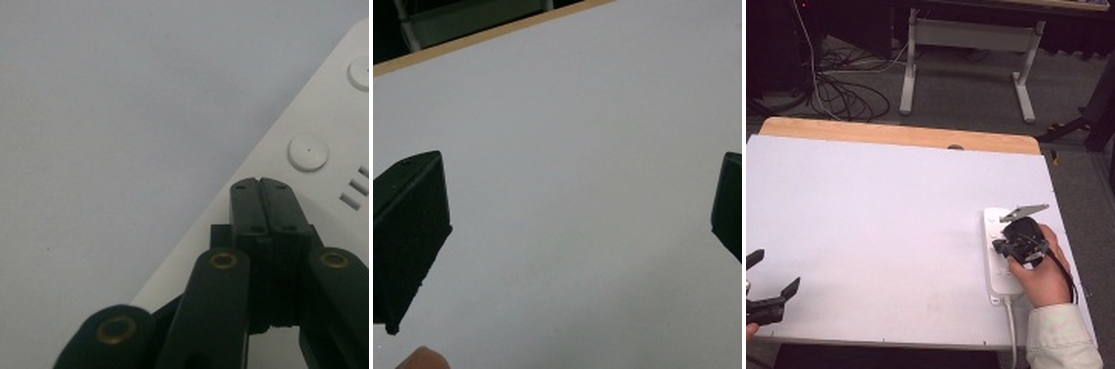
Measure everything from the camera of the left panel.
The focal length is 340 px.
1. From this photo, how wide is the round button at (308, 153)?
0.014 metres
2. Please tell me the depth of the round button at (308, 153) as seen from the camera.
0.118 metres
